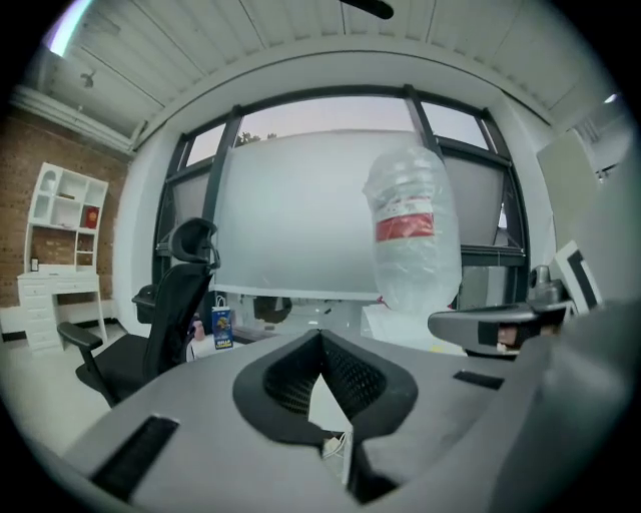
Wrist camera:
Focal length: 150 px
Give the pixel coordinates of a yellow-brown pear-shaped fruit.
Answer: I'd need a view that shows the yellow-brown pear-shaped fruit, and this one doesn't.
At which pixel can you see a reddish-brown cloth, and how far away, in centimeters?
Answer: There isn't a reddish-brown cloth in this view.
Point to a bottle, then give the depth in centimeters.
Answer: 411,235, 32.0 centimetres
